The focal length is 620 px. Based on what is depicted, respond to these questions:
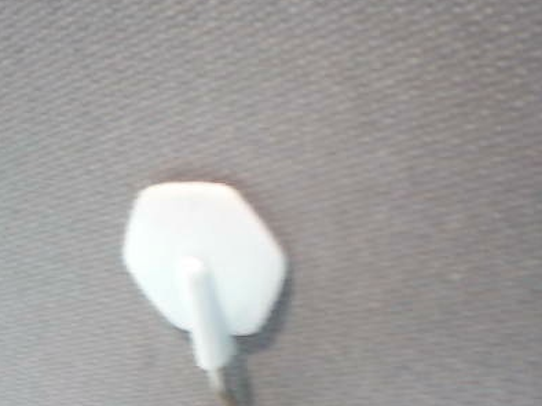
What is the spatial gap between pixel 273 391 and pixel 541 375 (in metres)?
0.049

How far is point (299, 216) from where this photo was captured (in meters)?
0.101

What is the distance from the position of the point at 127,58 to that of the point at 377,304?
2.22 inches

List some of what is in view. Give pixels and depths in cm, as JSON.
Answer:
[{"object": "hook", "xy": [202, 255], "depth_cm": 10.8}]

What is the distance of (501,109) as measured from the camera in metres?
0.081

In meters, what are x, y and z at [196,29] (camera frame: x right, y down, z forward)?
(-0.011, -0.026, 0.093)

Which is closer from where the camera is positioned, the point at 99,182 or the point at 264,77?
the point at 264,77

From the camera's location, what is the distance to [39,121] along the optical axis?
113 mm

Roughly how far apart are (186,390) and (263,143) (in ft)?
0.194

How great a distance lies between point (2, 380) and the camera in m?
0.152

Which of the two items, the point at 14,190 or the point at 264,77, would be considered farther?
the point at 14,190

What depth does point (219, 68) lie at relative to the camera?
0.311 feet

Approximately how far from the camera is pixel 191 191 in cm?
10.5

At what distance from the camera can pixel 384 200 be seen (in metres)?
0.093

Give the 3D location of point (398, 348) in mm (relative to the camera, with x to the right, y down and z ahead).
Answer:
(21, 24, 104)

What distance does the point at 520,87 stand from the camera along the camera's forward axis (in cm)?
7.9
